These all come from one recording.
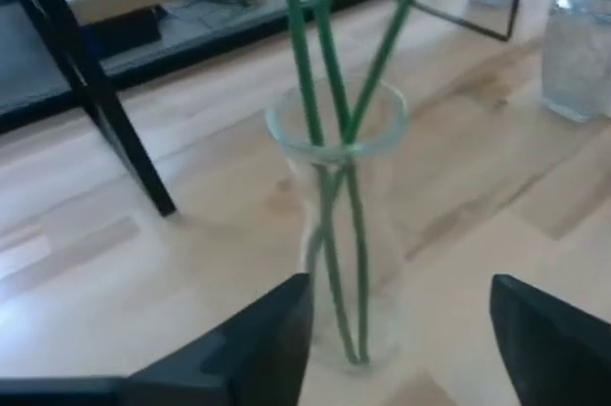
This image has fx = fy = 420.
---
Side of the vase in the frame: right.
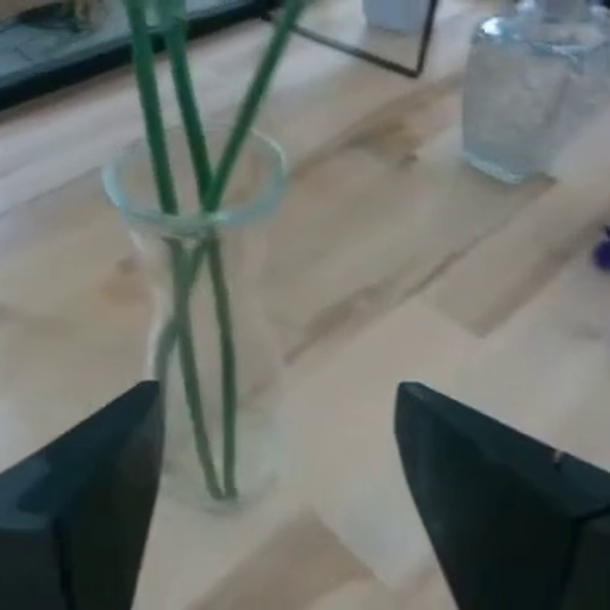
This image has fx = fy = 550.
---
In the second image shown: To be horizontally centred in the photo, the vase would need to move left.
